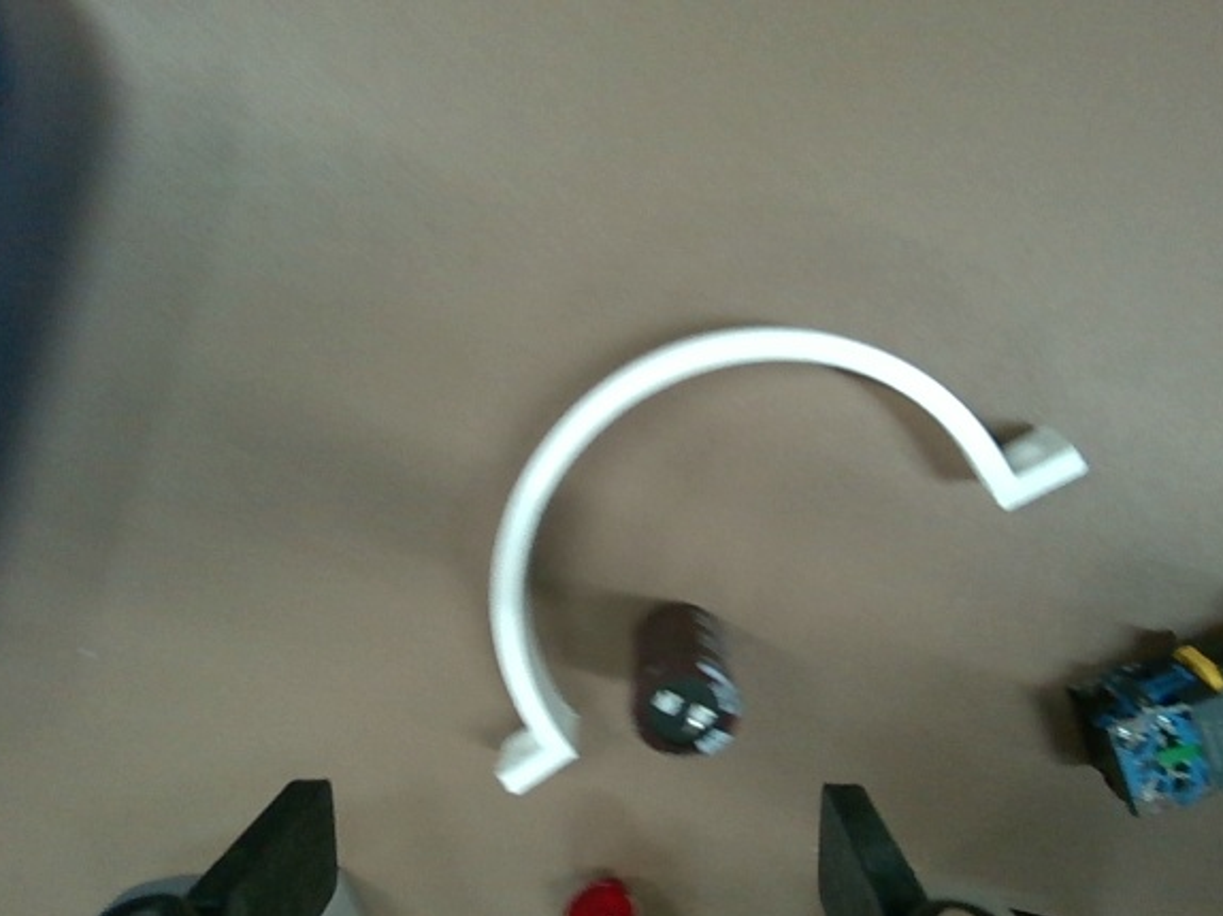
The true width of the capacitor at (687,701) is 26 millimeters.
